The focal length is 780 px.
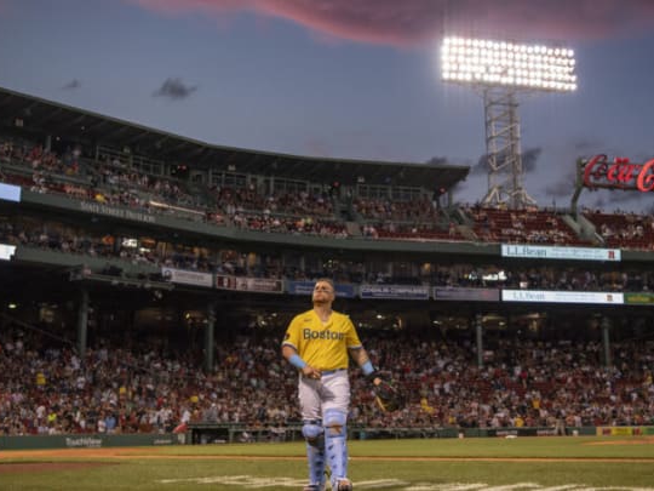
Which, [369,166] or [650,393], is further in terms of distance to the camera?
[369,166]

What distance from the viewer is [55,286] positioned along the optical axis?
4228cm

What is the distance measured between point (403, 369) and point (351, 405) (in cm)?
683

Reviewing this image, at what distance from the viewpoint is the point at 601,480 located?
11.3 m

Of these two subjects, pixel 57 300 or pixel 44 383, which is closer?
pixel 44 383

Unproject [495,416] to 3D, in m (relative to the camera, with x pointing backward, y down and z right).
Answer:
(-43.67, 9.44, 9.31)

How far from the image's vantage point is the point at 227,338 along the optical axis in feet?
165

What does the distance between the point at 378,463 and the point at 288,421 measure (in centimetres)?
2199

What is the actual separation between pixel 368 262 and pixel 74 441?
2843cm

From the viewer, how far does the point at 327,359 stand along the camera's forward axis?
8.60 metres

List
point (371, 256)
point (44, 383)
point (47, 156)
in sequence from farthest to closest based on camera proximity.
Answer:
point (371, 256) > point (47, 156) > point (44, 383)

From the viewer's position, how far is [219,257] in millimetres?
49793

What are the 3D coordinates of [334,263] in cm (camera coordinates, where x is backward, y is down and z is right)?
(-5380, 125, 53)

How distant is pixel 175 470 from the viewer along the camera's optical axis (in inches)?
565

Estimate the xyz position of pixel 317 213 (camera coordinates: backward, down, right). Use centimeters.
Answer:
(-5561, -224, -66)

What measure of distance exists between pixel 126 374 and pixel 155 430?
214 inches

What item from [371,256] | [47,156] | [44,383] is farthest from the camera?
[371,256]

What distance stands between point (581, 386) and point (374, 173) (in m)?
21.2

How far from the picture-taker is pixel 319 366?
28.1ft

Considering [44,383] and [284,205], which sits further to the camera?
[284,205]

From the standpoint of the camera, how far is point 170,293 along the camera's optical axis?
4646 cm

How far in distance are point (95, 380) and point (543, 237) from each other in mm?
33049

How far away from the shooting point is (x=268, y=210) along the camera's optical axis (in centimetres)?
5398
